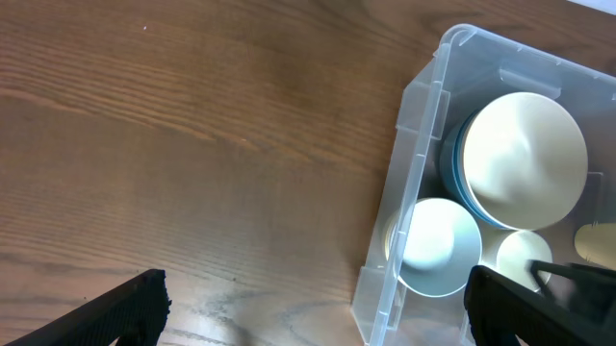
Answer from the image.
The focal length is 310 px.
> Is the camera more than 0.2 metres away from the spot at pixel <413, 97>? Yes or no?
Yes
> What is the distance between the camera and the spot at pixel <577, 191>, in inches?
It's roughly 14.5 inches from the lens.
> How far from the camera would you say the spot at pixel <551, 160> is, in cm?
The spot at pixel <551, 160> sits about 39.7 centimetres away.
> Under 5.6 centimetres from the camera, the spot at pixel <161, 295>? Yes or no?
No
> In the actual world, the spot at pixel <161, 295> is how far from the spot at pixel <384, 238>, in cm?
Approximately 34.9 centimetres.
